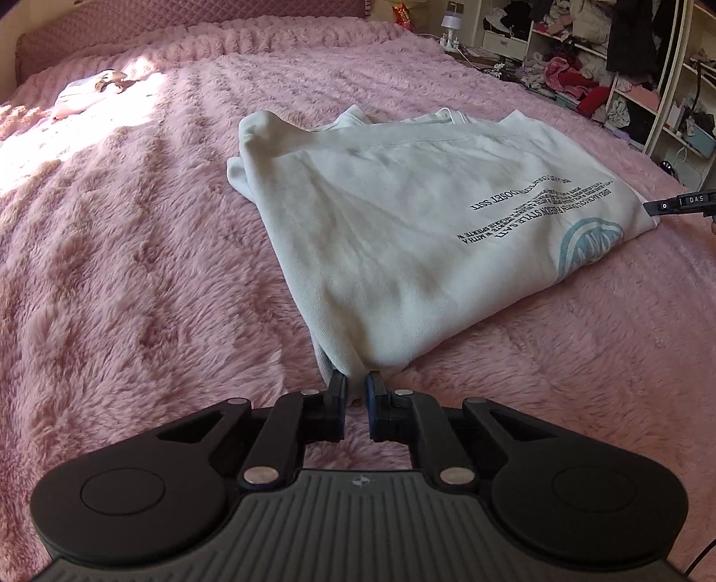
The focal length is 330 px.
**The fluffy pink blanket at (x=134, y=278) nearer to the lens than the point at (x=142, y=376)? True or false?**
false

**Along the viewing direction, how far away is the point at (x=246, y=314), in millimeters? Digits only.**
187

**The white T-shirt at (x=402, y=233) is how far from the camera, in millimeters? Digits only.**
216

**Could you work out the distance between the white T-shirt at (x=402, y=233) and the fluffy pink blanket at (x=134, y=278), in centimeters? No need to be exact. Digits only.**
19

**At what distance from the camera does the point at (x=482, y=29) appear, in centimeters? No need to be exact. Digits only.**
201

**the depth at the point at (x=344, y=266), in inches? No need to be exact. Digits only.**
7

